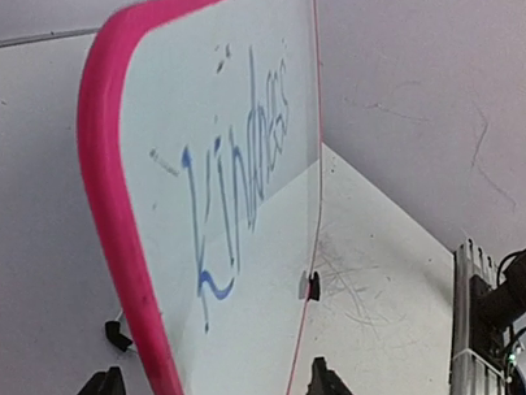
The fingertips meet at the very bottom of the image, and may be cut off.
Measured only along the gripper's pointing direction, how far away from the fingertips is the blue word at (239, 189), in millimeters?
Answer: 71
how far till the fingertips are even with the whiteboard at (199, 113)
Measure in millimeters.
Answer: 41
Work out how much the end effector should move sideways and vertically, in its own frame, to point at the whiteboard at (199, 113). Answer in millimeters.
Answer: left: 5, up: 52
